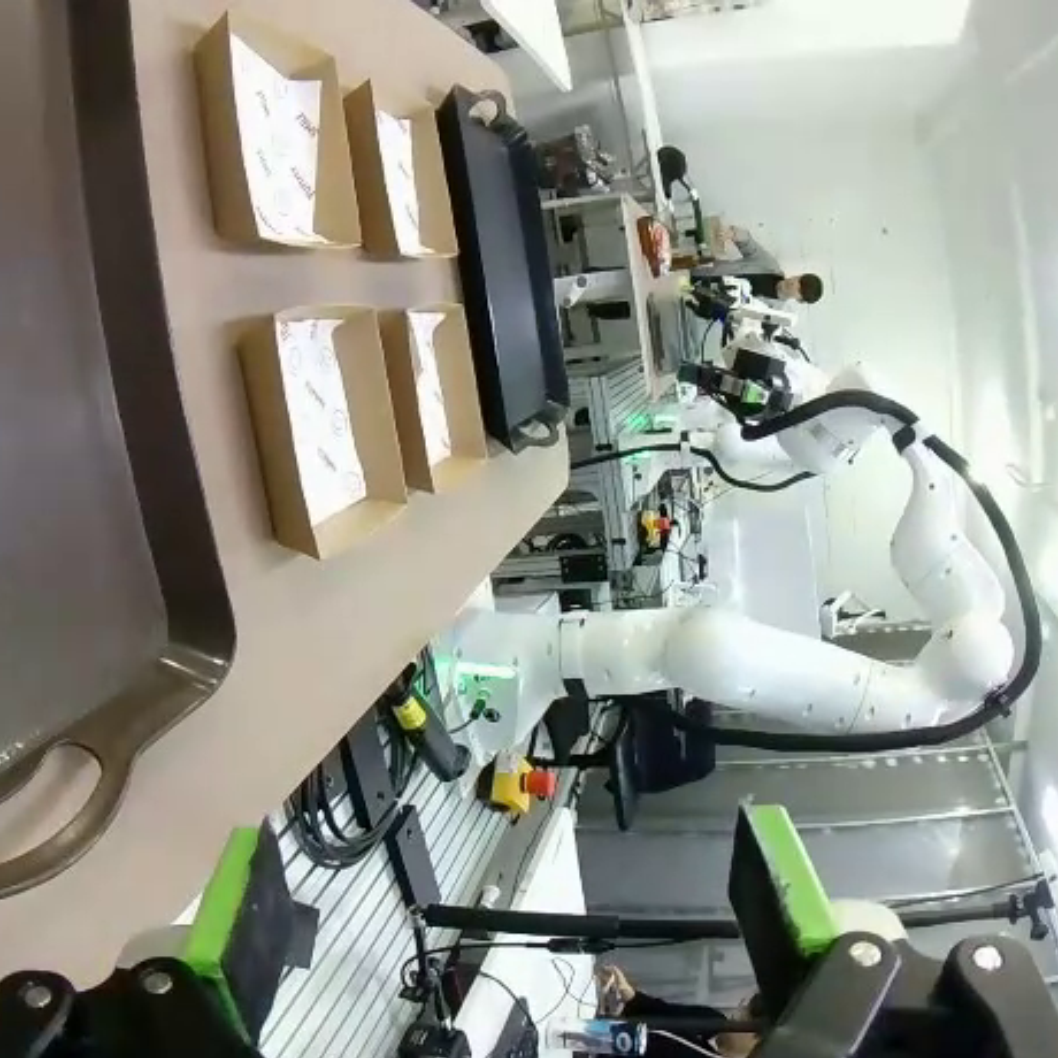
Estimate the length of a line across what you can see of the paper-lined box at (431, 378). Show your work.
True size: about 15.2 cm
Edge pixels: (419, 308), (451, 487)
Apparent size = sqrt((451 - 419)^2 + (487 - 308)^2) = 182 px
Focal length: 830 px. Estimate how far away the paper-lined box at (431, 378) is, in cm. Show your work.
Depth = focal length * true size / apparent size = 830 * 15.2 / 182 = 69.3 cm
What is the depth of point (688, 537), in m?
2.924
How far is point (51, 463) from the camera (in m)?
0.314
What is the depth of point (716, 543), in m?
2.740
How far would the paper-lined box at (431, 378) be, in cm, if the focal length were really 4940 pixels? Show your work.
Depth = focal length * true size / apparent size = 4940 * 15.2 / 182 = 412.6 cm
